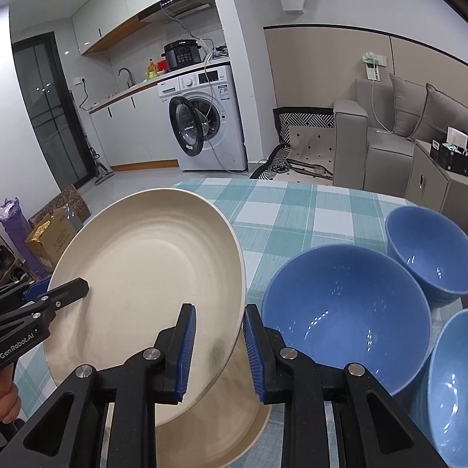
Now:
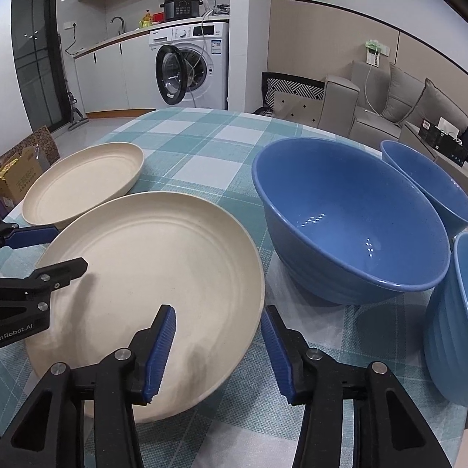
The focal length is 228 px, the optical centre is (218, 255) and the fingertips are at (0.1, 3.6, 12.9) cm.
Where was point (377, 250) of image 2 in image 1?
[375, 342]
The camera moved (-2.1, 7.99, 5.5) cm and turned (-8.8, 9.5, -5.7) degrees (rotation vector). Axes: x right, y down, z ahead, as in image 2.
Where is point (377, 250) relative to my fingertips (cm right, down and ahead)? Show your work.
In image 1: (375, 342)
Lens distortion: too large to triangulate
Depth ~ 17.3 cm
Right of the camera ~ 14.8 cm
Down from the camera ~ -0.5 cm
Offset = (right, down, depth) - fingertips = (14.8, -0.5, 17.3) - (0.1, 3.6, 12.9) = (14.7, -4.1, 4.4) cm
Would closing now pinch that exact spot? no
